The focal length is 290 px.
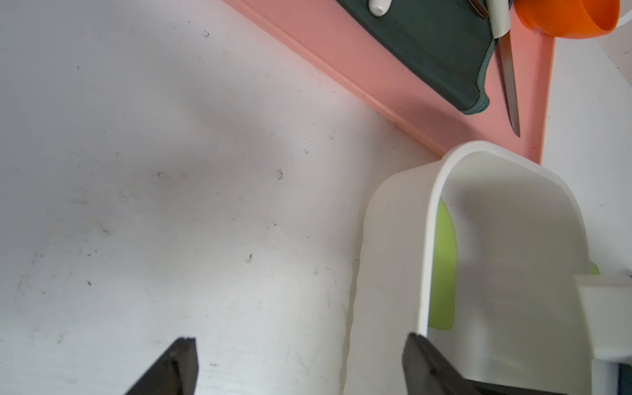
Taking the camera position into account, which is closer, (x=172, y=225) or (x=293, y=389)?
(x=172, y=225)

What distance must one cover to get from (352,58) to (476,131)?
14.1cm

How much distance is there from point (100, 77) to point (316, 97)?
0.117 metres

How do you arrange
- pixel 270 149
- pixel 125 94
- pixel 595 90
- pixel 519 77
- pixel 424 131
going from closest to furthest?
pixel 125 94, pixel 270 149, pixel 424 131, pixel 519 77, pixel 595 90

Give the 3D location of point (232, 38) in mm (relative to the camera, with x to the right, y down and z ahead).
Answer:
(-48, -85, 161)

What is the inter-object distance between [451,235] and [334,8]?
7.18 inches

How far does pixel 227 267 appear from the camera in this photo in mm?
155

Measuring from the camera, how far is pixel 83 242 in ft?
0.407

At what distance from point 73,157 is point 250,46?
10.5 centimetres

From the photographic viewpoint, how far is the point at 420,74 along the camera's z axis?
0.226 m

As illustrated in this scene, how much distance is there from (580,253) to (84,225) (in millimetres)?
273

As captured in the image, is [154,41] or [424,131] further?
[424,131]

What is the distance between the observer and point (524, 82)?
0.312m

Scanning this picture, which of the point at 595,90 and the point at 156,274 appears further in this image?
the point at 595,90

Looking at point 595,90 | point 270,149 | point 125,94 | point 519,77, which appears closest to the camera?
point 125,94

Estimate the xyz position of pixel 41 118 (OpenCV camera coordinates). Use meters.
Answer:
(-0.118, -0.032, 0.118)

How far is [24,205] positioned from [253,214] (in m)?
0.098

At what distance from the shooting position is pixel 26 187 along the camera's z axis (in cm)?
11.5

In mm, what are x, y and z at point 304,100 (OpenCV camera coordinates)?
(-8, -58, 182)

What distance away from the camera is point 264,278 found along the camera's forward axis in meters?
0.164

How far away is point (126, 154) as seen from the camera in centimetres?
13.3

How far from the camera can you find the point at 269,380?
6.44 inches

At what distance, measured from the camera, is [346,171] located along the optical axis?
19.6 centimetres
